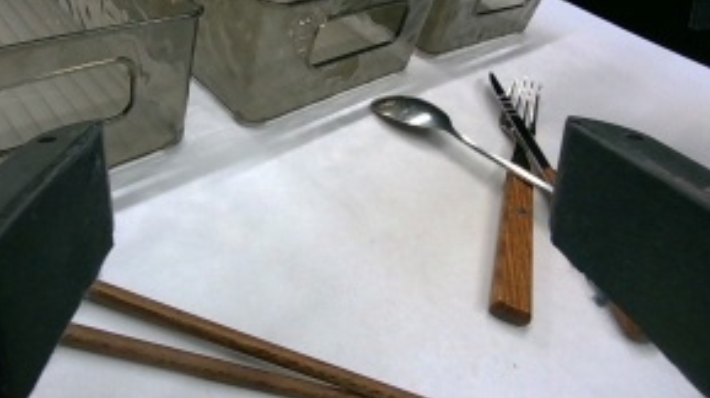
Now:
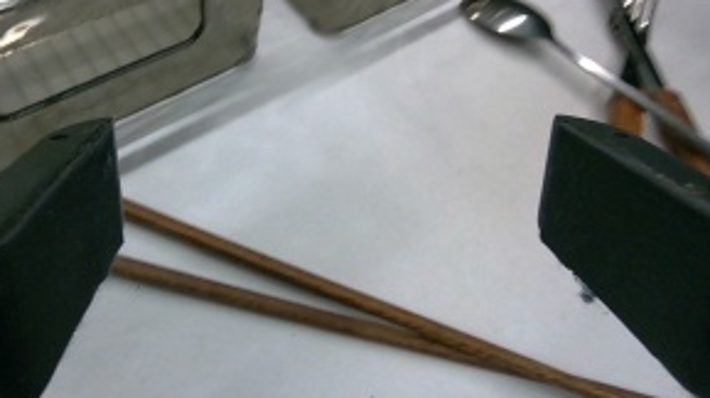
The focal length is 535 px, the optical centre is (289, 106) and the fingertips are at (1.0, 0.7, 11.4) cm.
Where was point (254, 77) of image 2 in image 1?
[180, 159]
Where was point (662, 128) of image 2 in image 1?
[550, 202]
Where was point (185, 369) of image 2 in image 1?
out of view
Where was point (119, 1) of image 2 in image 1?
[56, 66]
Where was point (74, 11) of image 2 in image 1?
[14, 71]
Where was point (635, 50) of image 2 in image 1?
[522, 141]
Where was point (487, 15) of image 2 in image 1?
[395, 112]
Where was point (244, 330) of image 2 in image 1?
[157, 389]
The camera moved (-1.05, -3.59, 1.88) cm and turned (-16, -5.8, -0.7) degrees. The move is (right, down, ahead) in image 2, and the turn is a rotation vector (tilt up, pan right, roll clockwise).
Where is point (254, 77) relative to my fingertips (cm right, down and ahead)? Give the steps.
In image 1: (180, 159)
Lens distortion: small
Without the rotation = (180, 159) rotated by (16, 5.8, 0.7) degrees = (235, 8)
Disparity in y = 8 - 77 = -69 px
Pixels from centre = 8 - 106 = -98 px
Depth = (focal length * move down - pixels from centre * move ahead) / disparity = (535 * (-3.59) - (-98) * 1.88) / (-69) = (-1920.65 - (-184.24)) / (-69) = -1736.41 / (-69) = 25.2 cm
Right of the camera = (x - centre x) * depth / focal length = (254 - 289) * 25.2 / 535 = -1.6 cm
Down from the camera = (y - centre y) * depth / focal length = (77 - 106) * 25.2 / 535 = -1.4 cm
Offset = (right, down, depth) - fingertips = (-1.6, -1.4, 25.2) - (1.0, 0.7, 11.4) = (-2.6, -2.1, 13.8) cm
Between the fingers? no
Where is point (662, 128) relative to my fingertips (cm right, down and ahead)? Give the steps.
In image 1: (550, 202)
Lens distortion: small
Without the rotation = (550, 202) rotated by (16, 5.8, 0.7) degrees = (617, 56)
Disparity in y = 56 - 128 = -72 px
Pixels from centre = 56 - 106 = -50 px
Depth = (focal length * move down - pixels from centre * move ahead) / disparity = (535 * (-3.59) - (-50) * 1.88) / (-72) = (-1920.65 - (-94)) / (-72) = -1826.65 / (-72) = 25.4 cm
Right of the camera ~ 17.9 cm
Down from the camera ~ 1.1 cm
Offset = (right, down, depth) - fingertips = (17.9, 1.1, 25.4) - (1.0, 0.7, 11.4) = (16.9, 0.4, 14.0) cm
Between the fingers? no
